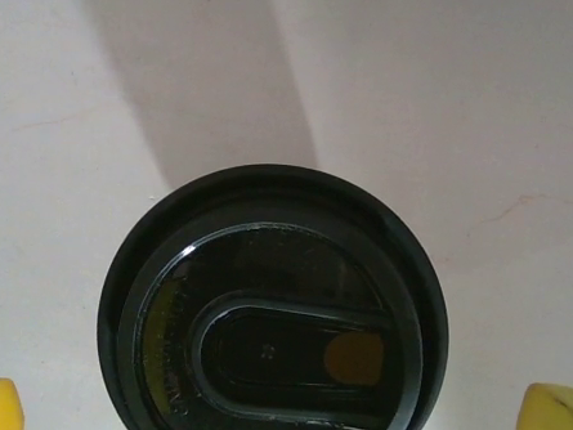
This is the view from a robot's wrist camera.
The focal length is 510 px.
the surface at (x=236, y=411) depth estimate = 11 centimetres.
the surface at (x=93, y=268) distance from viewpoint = 24 centimetres.
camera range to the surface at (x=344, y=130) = 23 centimetres.
